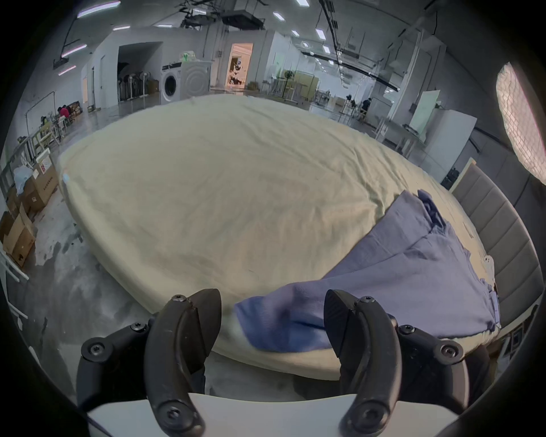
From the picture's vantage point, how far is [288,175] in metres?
0.24

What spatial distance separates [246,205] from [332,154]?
0.947 ft

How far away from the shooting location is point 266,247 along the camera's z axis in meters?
0.15

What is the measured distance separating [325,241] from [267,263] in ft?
0.23

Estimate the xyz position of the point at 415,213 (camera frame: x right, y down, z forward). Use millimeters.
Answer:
(312, -12, 264)

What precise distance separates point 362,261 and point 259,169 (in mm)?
188

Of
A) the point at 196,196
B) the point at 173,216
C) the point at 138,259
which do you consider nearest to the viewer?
the point at 138,259

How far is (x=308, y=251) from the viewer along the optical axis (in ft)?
0.51

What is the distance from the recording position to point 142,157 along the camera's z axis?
0.692ft

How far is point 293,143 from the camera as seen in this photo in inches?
13.60

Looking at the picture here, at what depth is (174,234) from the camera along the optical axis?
135mm

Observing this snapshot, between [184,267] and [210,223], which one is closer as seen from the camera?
[184,267]

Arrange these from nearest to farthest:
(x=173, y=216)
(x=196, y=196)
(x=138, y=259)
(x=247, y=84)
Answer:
1. (x=138, y=259)
2. (x=173, y=216)
3. (x=196, y=196)
4. (x=247, y=84)

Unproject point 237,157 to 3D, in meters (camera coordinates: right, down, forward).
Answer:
(-0.059, -0.101, 0.249)

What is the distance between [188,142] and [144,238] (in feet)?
0.74

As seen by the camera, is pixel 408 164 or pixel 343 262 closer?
pixel 343 262

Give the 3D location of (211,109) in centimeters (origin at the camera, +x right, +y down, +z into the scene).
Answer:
(-23.0, -41.2, 48.8)

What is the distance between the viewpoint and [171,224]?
0.14m

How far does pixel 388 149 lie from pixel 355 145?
465 millimetres

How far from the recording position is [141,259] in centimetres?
10.9

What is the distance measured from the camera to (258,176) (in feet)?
0.73

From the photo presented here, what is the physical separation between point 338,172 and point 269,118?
346 mm

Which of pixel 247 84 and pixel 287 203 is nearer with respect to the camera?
pixel 287 203
